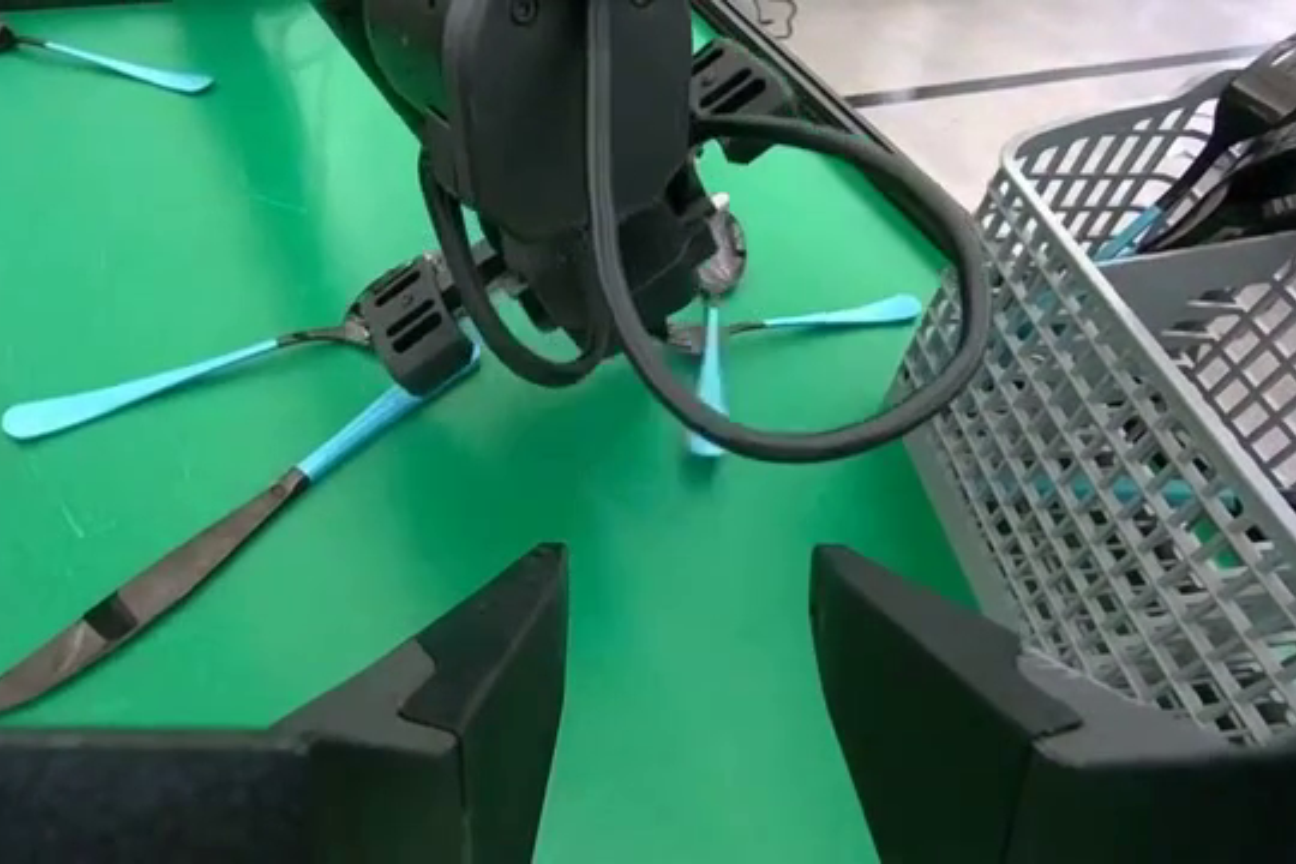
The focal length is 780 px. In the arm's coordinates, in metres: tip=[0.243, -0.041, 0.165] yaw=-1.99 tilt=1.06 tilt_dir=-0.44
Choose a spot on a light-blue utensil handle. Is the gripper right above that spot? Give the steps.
Light-blue utensil handle: at (42, 418)
Spot straight below the gripper: (630, 855)
Error right in the picture ≈ -0.246 m
Error up in the picture ≈ 0.157 m
Picture right, in the arm's axes = (cos(yaw), sin(yaw)) = (cos(-1.99), sin(-1.99)) = (-0.407, -0.913)
Picture up, in the arm's axes = (-sin(yaw), cos(yaw)) = (0.913, -0.407)
Move = error right * picture right + error up * picture up = -0.246 * (-0.407, -0.913) + 0.157 * (0.913, -0.407) = (0.243, 0.161) m
Goal = tip + move = (0.243, -0.041) + (0.243, 0.161) = (0.486, 0.120) m
Distance to move = sqrt(0.243^2 + 0.161^2) = 0.291 m
Lined up (within 0.02 m)? 0.291 >= 0.02, so no
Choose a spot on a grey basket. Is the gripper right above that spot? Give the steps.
Grey basket: at (1172, 392)
Spot straight below the gripper: (630, 855)
Error right in the picture ≈ 0.144 m
Error up in the picture ≈ 0.089 m
Picture right, in the arm's axes = (cos(yaw), sin(yaw)) = (cos(-1.99), sin(-1.99)) = (-0.407, -0.913)
Picture up, in the arm's axes = (-sin(yaw), cos(yaw)) = (0.913, -0.407)
Move = error right * picture right + error up * picture up = 0.144 * (-0.407, -0.913) + 0.089 * (0.913, -0.407) = (0.023, -0.168) m
Goal = tip + move = (0.243, -0.041) + (0.023, -0.168) = (0.266, -0.209) m
Distance to move = sqrt(0.023^2 + (-0.168)^2) = 0.170 m
Lined up (within 0.02 m)? 0.170 >= 0.02, so no
